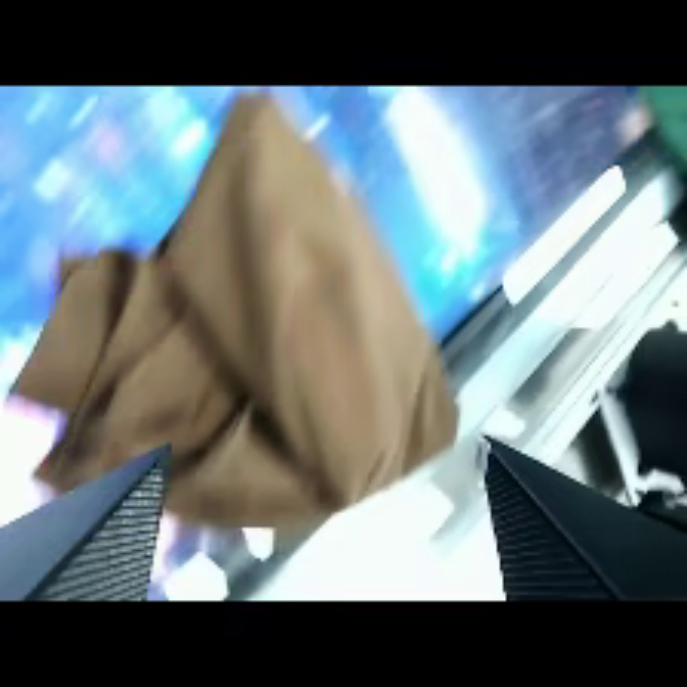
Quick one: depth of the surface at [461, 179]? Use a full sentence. In camera coordinates, the surface at [461, 179] has a depth of 52.0 cm.
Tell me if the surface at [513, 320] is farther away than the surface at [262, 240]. Yes
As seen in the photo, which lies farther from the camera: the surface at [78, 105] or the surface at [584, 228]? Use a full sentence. Ranking the surface at [78, 105] and the surface at [584, 228] by depth, the farther comes out as the surface at [584, 228].
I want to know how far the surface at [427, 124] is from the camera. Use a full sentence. In this image, the depth of the surface at [427, 124] is roughly 48.8 cm.
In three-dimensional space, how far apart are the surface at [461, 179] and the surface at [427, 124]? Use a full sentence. Measured point to point, the surface at [461, 179] and the surface at [427, 124] are 5.2 cm apart.
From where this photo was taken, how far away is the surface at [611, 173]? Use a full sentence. The camera is separated from the surface at [611, 173] by 63.3 cm.
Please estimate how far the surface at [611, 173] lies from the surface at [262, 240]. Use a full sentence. The segment joining the surface at [611, 173] and the surface at [262, 240] has a length of 37.0 cm.
